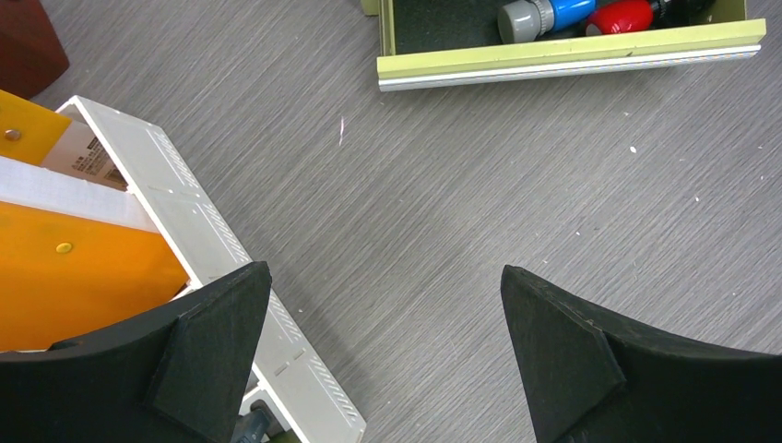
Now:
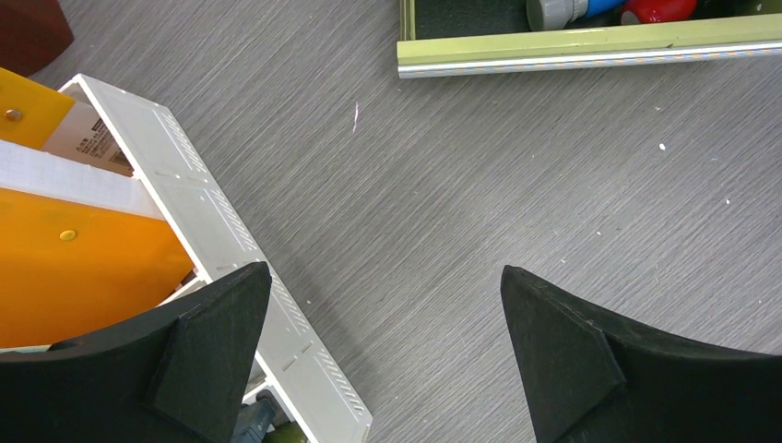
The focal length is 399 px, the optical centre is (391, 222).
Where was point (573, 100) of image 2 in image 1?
[547, 108]
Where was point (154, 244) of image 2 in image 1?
[148, 256]
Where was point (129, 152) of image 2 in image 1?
[123, 168]
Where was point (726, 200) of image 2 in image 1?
[695, 198]
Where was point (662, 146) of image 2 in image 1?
[633, 148]
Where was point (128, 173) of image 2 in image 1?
[123, 188]
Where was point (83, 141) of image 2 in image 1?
[79, 159]
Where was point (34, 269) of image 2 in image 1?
[31, 281]
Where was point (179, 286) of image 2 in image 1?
[174, 296]
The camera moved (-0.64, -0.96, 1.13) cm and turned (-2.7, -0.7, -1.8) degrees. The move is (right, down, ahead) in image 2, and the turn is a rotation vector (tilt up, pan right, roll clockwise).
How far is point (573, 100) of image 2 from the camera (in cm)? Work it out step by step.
In image 1: (547, 108)
Lens distortion: small
Without the rotation = (547, 108) rotated by (2.7, 0.7, 1.8) degrees = (559, 92)
Shift in x = 559 - 573 = -14 px
Pixels from centre = 559 - 391 = 168 px
Depth = (focal length × move right - pixels from centre × move ahead) / shift = (399 × (-0.64) - 168 × 1.13) / (-14) = (-255.36 - 189.84) / (-14) = -445.2 / (-14) = 31.8 cm
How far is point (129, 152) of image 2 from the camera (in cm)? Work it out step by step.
In image 1: (123, 168)
Lens distortion: small
Without the rotation = (123, 168) rotated by (2.7, 0.7, 1.8) degrees = (130, 141)
Shift in y = 141 - 152 = -11 px
Pixels from centre = 141 - 222 = -81 px
Depth = (focal length × move down - pixels from centre × move ahead) / shift = (399 × (-0.96) - (-81) × 1.13) / (-11) = (-383.04 - (-91.53)) / (-11) = -291.51 / (-11) = 26.5 cm
